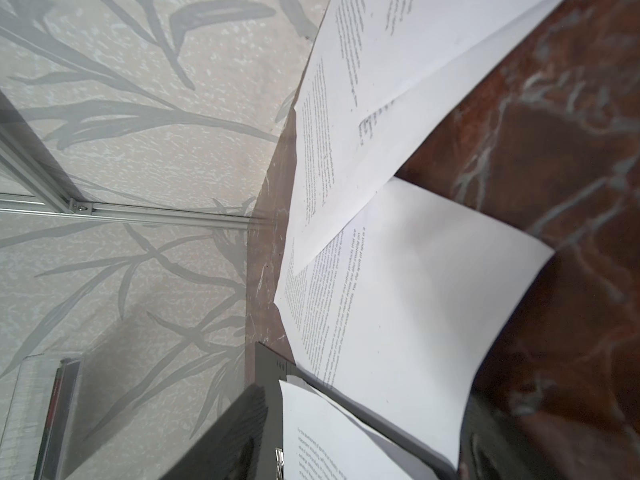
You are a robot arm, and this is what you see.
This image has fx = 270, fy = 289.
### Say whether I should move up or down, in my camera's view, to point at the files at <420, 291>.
up

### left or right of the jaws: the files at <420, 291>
right

